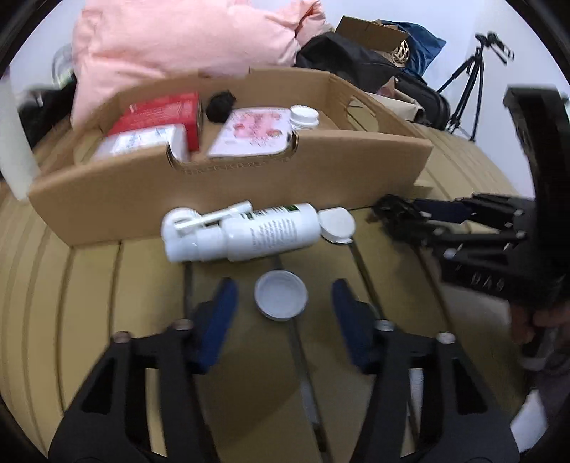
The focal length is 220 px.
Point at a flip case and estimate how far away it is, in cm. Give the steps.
Position in the image: (337, 224)
Edge pixels: (335, 207), (340, 244)
Size in pixels = √((340 − 335)² + (244 − 207)²) = 37 px
True size ≈ 2.7 cm
Depth = focal length × true size / size in pixels = 220 × 2.7 / 37 = 16.1 cm
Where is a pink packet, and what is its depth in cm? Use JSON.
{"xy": [253, 134], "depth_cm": 19.4}
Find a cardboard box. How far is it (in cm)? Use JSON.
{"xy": [231, 184], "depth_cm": 12.0}
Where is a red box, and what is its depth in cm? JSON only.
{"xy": [160, 113], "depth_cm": 18.1}
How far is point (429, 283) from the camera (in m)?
0.139
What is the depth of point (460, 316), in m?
0.121
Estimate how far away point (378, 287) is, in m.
0.135
